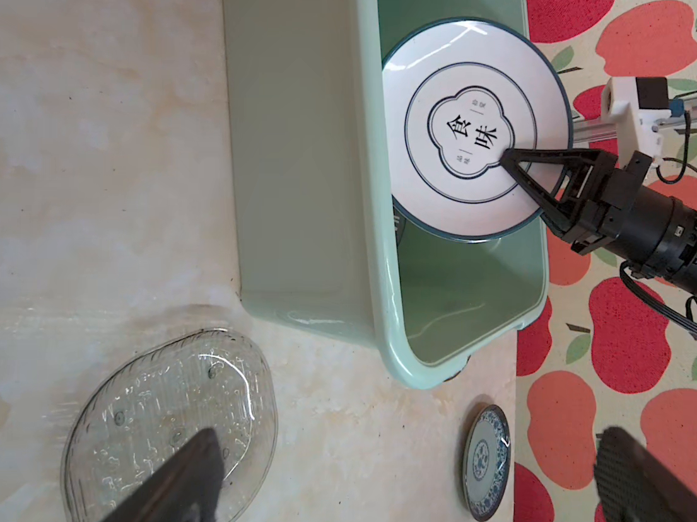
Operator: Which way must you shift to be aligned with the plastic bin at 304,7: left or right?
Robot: Left
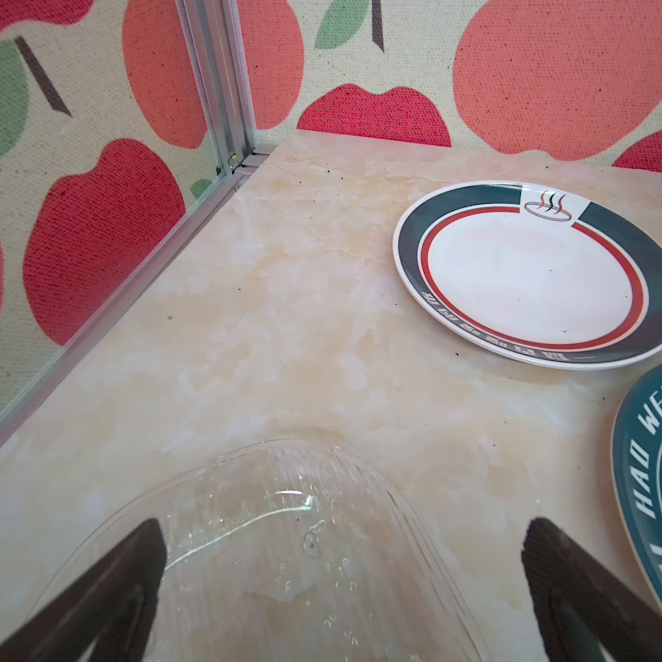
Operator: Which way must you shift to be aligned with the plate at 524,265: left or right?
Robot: Right
